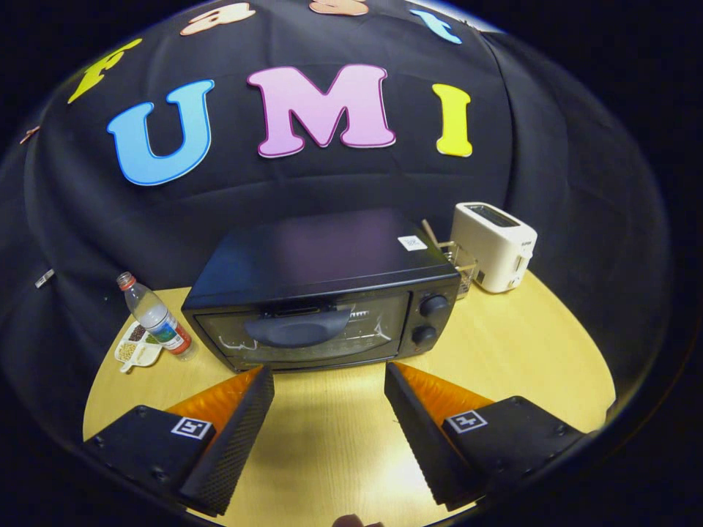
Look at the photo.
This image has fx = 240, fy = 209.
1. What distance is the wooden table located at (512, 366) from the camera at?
I'd say 298 mm.
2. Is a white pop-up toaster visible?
yes
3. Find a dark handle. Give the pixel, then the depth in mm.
(299, 328), 221 mm
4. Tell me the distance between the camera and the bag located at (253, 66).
I can't see the bag here.
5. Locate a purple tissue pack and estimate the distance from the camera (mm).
This image doesn't seem to have a purple tissue pack in it.
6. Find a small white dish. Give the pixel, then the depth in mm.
(137, 351), 313 mm
